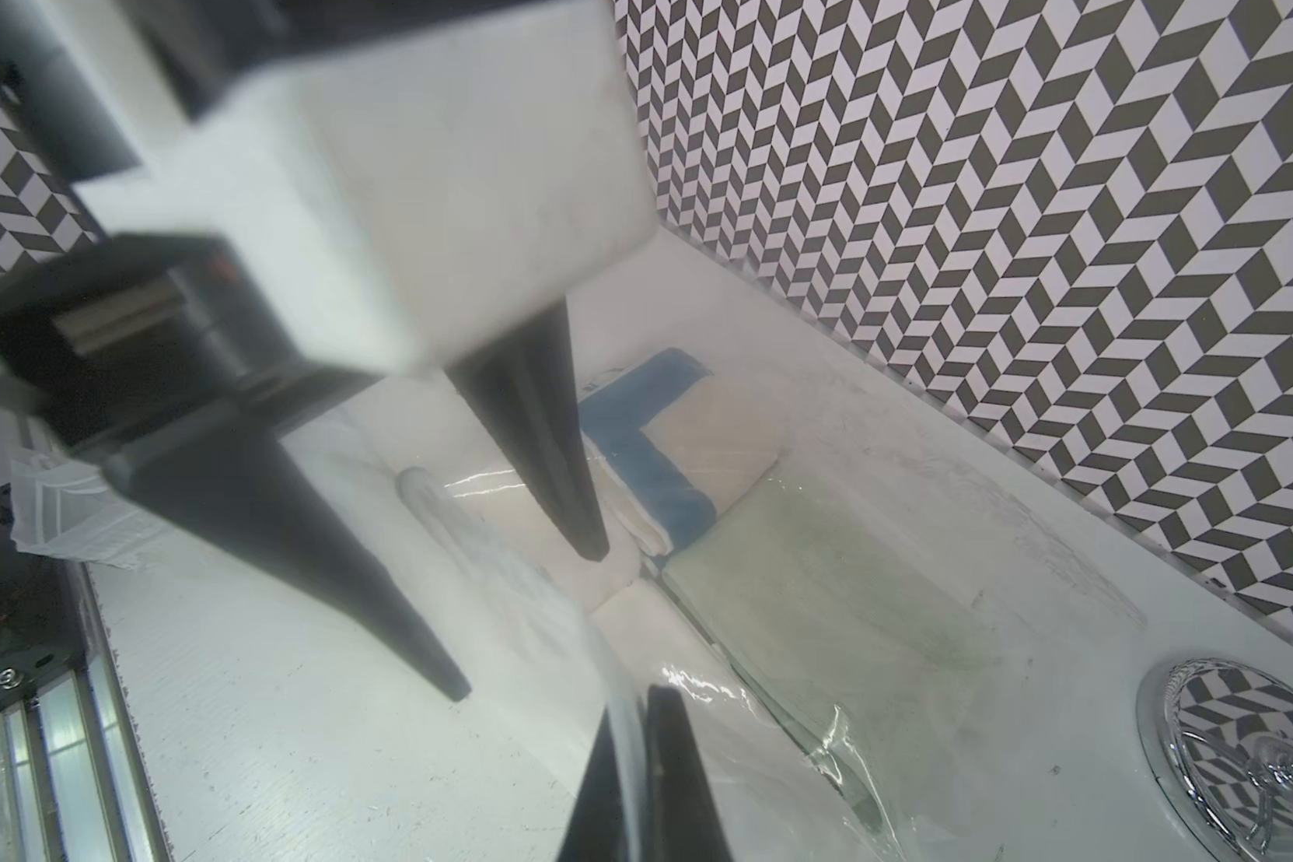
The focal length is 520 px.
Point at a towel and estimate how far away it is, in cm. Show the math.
Position in the image: (683, 439)
Opposite edges: (621, 372), (728, 508)
Span in the image = √((728 - 621)² + (508 - 372)²) = 173 px
Actual span ≈ 17.4 cm
Depth = focal length × actual span / span in the image = 520 × 17.4 / 173 = 52.3 cm
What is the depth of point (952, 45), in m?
0.410
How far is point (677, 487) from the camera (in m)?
0.478
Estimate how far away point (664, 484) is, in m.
0.478
